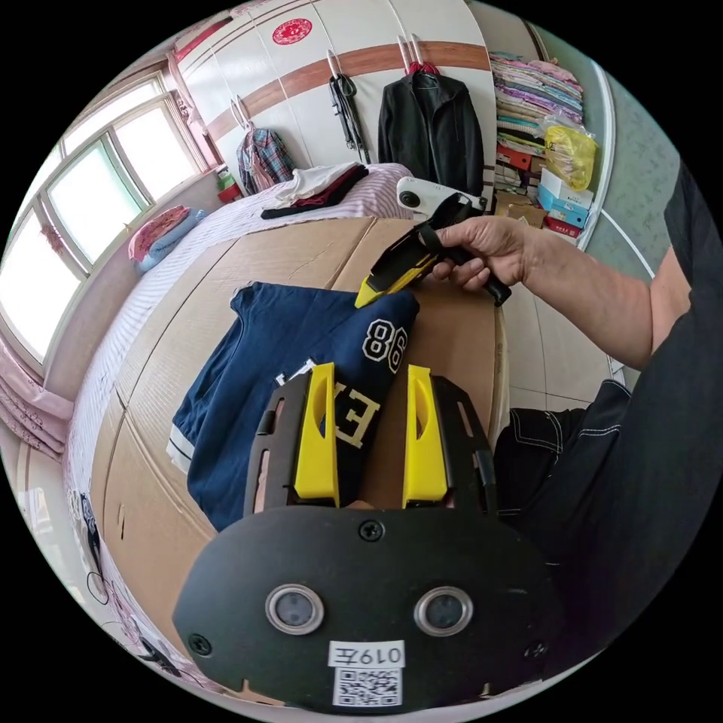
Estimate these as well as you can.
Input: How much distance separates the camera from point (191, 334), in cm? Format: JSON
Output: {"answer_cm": 38.8}
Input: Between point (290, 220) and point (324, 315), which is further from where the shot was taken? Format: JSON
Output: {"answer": "point (290, 220)"}
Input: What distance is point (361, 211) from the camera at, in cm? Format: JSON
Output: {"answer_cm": 49.3}
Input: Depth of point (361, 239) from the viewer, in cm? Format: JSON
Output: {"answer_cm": 39.9}
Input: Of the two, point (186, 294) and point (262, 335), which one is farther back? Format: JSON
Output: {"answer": "point (186, 294)"}
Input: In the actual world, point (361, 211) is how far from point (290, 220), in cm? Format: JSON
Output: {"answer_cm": 26.6}
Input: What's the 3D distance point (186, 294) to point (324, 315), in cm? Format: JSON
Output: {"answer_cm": 60.7}
